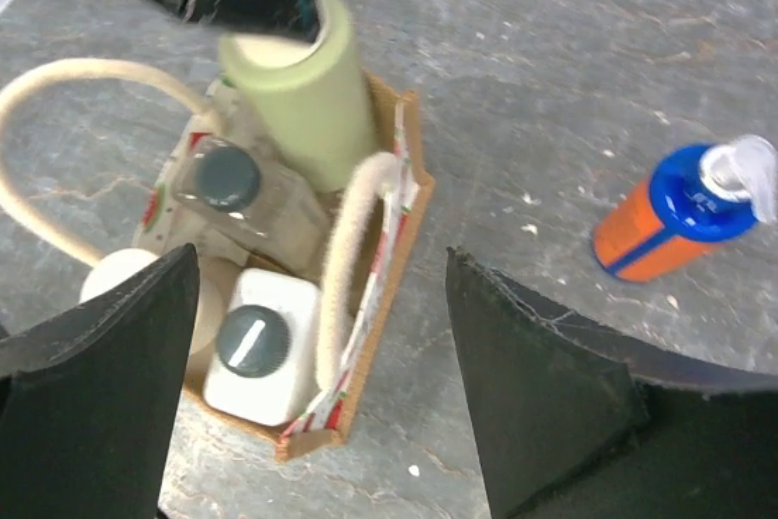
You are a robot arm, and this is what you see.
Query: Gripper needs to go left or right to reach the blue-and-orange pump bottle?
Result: right
